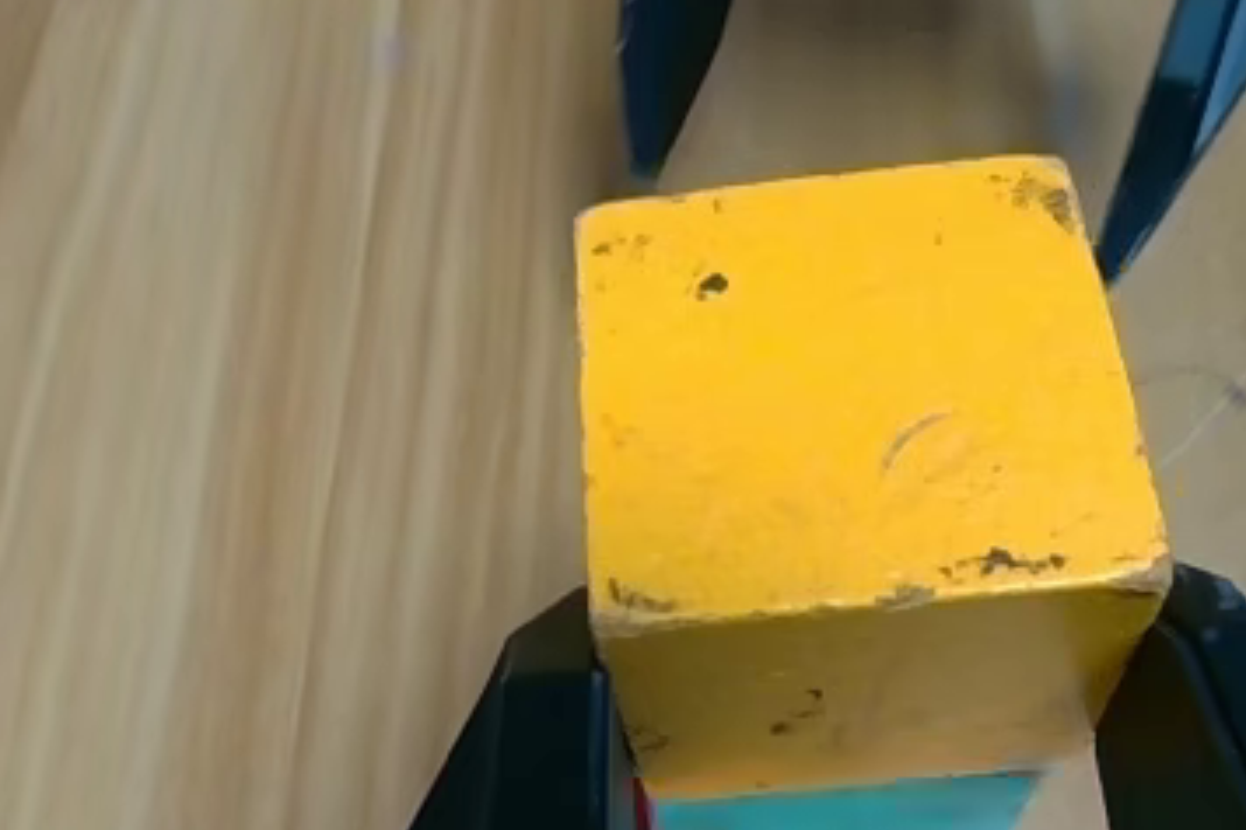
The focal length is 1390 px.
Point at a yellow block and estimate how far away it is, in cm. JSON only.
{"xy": [876, 397], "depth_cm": 10.5}
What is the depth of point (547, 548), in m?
0.239
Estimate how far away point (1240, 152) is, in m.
0.275
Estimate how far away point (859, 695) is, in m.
0.113
